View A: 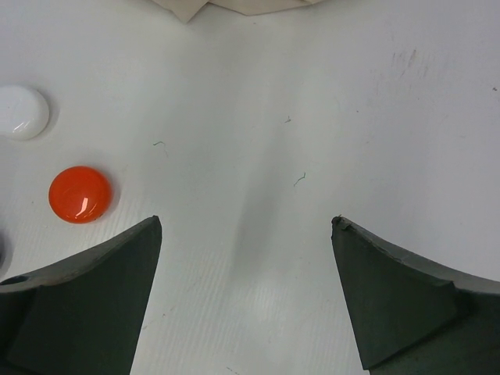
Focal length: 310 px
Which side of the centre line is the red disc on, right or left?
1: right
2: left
2: left
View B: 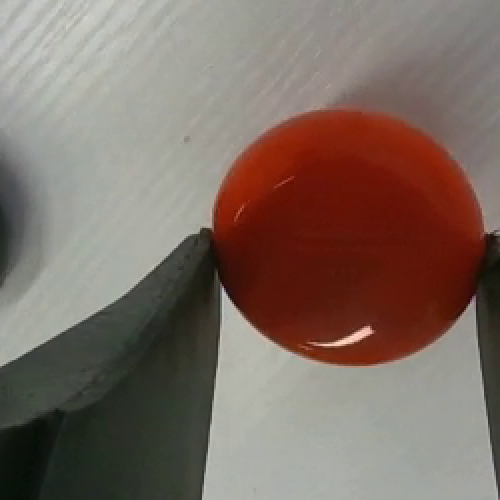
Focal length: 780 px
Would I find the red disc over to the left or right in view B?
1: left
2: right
2: right
